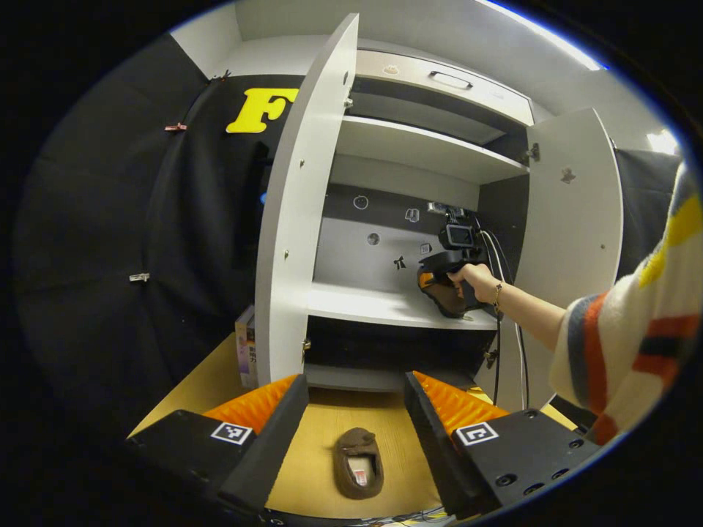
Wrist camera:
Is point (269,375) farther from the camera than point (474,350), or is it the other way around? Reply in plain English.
I think point (474,350).

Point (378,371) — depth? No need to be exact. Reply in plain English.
It's roughly 56 cm from the lens.

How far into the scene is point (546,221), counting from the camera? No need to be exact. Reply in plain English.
About 37 cm from the camera.

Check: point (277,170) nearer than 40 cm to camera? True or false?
true

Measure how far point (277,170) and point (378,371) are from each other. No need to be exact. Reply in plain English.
Approximately 58 cm.

